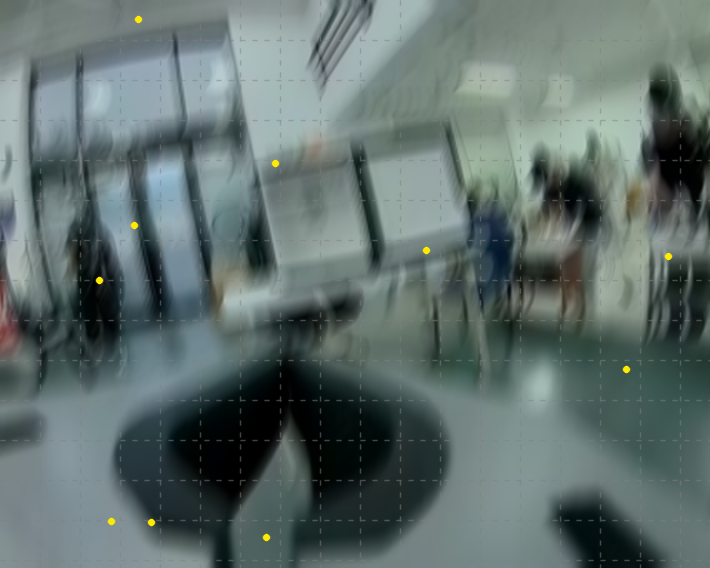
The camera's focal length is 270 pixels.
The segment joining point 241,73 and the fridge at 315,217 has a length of three hundred sixty-five centimetres.
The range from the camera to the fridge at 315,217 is one hundred twenty-six centimetres.
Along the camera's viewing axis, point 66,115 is two hundred twenty-five centimetres out.
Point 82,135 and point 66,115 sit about fifty-four centimetres from each other.
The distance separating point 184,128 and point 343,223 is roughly three hundred sixty centimetres.
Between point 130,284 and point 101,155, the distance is two hundred one centimetres.
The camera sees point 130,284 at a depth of three hundred twenty-five centimetres.
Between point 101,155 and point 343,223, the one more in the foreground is point 343,223.
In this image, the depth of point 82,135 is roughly two hundred forty-six centimetres.
